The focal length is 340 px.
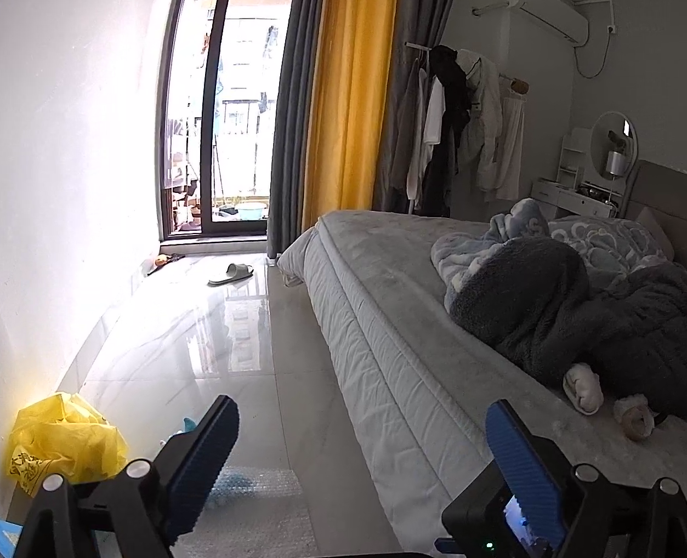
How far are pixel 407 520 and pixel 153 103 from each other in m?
2.221

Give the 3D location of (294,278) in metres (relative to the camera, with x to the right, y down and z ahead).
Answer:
(-0.213, -0.003, 1.464)

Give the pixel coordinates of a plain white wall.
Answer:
[34, 176]

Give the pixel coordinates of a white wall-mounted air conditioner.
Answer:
[543,9]

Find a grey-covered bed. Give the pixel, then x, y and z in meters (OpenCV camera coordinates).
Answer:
[395, 297], at (0.096, 0.034, 0.621)

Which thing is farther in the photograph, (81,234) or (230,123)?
(230,123)

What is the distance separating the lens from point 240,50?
1748 millimetres

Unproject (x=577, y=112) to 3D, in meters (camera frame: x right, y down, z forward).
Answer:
(1.898, -1.445, 2.047)

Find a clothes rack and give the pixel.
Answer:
(461, 127)

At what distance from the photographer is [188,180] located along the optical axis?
2.061 m

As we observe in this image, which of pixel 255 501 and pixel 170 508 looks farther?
pixel 255 501

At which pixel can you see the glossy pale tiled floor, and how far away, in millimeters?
(231, 341), 1196 millimeters

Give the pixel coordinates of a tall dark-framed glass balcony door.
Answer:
(231,110)

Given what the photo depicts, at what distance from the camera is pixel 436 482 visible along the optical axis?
33.1cm

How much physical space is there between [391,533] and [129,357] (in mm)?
1041

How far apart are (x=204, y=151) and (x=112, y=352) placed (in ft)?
4.622

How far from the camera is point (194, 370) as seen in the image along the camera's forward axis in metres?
1.017

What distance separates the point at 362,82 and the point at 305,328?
4.622 feet

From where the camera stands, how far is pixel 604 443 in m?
0.270

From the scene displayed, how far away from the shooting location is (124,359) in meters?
1.018

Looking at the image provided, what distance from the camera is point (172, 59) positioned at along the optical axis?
1607 millimetres

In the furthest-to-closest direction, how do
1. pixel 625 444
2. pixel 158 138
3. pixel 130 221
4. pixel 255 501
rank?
pixel 158 138
pixel 130 221
pixel 255 501
pixel 625 444

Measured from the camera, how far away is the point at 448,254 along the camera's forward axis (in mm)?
648
